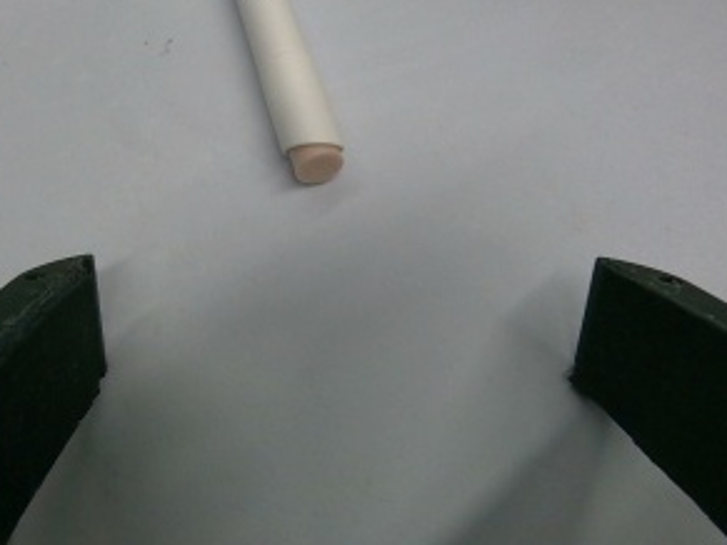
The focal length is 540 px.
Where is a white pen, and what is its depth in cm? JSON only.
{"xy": [298, 103], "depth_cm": 11.5}
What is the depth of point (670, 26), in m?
0.141
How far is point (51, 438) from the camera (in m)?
0.073
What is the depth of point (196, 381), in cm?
10.0
